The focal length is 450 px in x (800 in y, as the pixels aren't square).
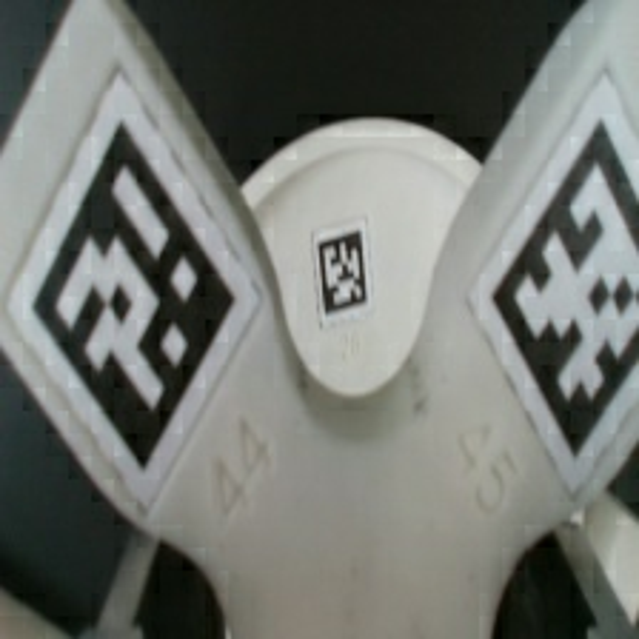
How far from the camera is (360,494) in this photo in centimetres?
6.3

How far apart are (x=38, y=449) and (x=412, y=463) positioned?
0.212 meters

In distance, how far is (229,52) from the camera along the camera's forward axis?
0.655 ft

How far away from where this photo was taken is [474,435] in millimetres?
60

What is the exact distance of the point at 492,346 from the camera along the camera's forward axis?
0.188 feet

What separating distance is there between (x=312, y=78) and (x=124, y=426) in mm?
161

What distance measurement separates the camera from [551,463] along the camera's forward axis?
60mm

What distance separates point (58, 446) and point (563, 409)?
22.2 cm

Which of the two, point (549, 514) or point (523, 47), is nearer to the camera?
point (549, 514)

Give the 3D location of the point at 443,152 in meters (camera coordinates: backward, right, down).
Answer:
(-0.192, 0.051, -0.039)

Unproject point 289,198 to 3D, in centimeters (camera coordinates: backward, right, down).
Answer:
(-20.5, -1.6, -3.0)

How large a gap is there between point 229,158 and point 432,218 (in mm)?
94

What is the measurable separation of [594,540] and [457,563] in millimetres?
189

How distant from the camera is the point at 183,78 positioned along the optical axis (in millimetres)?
199

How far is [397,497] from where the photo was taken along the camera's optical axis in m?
0.063

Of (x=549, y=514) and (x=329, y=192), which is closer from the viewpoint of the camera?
(x=549, y=514)

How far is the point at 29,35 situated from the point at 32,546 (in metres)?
0.134

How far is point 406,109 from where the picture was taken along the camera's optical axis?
8.09 inches

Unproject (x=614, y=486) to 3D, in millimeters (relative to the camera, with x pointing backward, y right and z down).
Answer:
(-229, 147, 49)

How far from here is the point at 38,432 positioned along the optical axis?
0.213m

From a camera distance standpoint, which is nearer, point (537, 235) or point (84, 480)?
point (537, 235)
